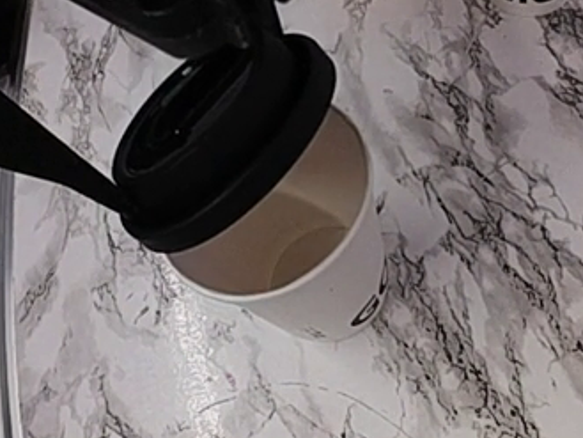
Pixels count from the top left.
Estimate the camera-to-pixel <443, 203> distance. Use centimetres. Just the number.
31.8

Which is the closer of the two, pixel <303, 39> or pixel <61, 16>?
pixel <303, 39>

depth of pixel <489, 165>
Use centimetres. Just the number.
31.9

